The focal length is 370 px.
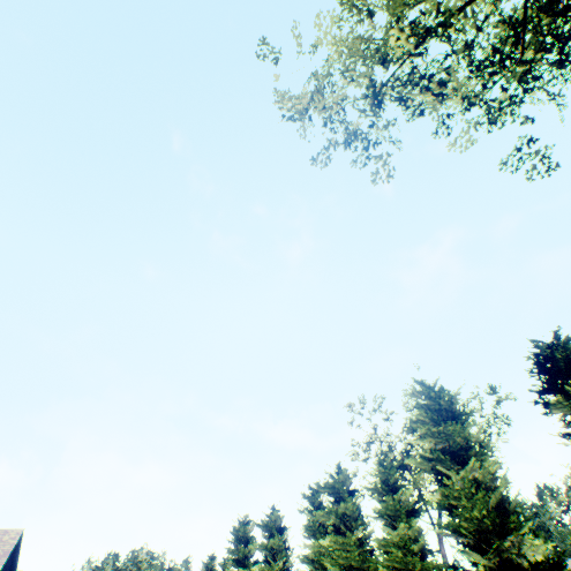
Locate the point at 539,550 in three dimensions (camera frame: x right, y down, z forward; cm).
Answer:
(1048, 1114, 1548)

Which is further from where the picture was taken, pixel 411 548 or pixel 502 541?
pixel 411 548

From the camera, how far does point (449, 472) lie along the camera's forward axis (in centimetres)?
1920

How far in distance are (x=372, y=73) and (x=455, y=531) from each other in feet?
65.4

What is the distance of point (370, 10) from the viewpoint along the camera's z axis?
40.0 feet

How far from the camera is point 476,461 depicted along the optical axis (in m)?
19.2

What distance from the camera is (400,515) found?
21687 mm

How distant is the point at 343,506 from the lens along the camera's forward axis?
2565 cm

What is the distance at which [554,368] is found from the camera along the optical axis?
17572mm

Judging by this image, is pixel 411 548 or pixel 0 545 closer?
pixel 411 548

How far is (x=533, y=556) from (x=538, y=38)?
1896 centimetres

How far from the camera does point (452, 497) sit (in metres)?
17.7

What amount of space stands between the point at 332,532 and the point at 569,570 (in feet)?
49.5

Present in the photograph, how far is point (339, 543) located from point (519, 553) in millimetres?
11729

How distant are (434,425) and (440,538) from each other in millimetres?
21604

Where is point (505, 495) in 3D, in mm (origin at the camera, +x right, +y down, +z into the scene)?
(10344, 10066, 17697)

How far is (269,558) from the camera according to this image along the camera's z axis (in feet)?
101

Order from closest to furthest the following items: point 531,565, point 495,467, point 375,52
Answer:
point 375,52 → point 531,565 → point 495,467

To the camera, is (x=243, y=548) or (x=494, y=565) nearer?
(x=494, y=565)

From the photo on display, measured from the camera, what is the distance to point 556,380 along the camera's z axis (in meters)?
17.1

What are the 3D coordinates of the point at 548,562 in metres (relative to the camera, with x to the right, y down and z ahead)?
(11.03, 11.80, 15.71)

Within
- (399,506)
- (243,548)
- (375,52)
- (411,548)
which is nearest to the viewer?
(375,52)

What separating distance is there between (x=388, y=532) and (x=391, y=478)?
3108mm
